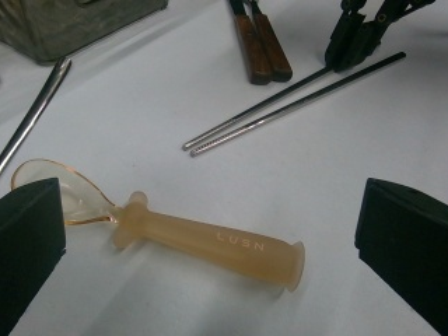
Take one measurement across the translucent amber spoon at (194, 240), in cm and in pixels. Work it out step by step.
Actual span ≈ 14.1 cm
Endpoints: (11, 179), (300, 275)
Span in pixels = sqrt((300 - 11)^2 + (275 - 179)^2) = 305 px
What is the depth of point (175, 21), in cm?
27.7
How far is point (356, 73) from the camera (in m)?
0.255
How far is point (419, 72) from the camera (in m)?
0.270
